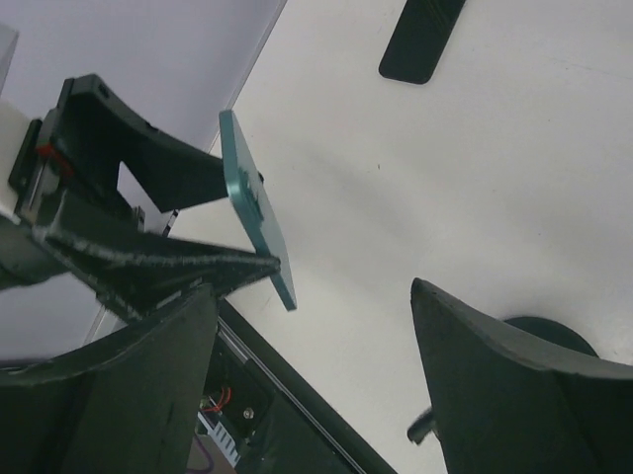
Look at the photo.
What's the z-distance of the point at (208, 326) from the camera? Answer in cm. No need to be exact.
13 centimeters, roughly.
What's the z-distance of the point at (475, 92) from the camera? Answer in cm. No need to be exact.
42 centimeters, roughly.
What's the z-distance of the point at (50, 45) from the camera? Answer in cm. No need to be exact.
48 centimeters, roughly.
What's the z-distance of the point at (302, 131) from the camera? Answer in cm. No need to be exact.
54 centimeters, roughly.
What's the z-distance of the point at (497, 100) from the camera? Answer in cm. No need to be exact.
40 centimeters, roughly.
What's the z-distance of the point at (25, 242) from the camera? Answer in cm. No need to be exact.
19 centimeters, roughly.
